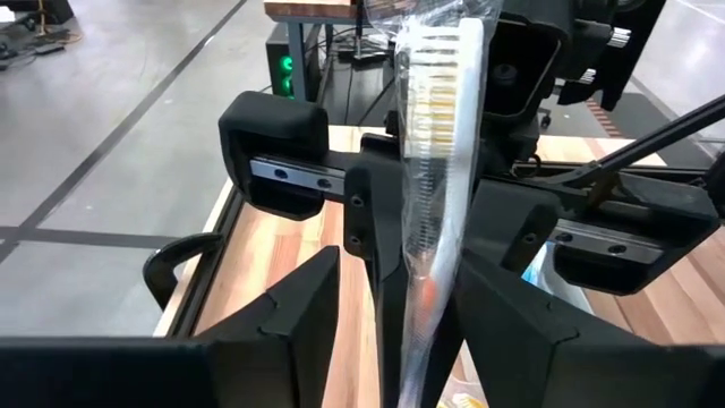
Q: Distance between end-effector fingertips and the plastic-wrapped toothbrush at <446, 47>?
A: About 62 millimetres.
